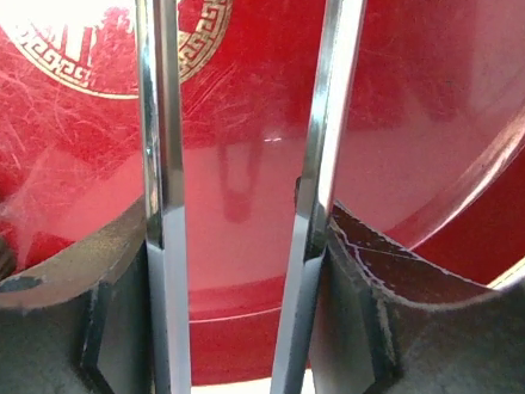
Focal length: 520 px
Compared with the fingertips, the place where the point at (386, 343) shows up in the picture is lower.
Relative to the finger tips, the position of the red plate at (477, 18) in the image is higher.
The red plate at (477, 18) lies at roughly 15 centimeters from the camera.
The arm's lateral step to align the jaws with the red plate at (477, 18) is 7 centimeters to the right.
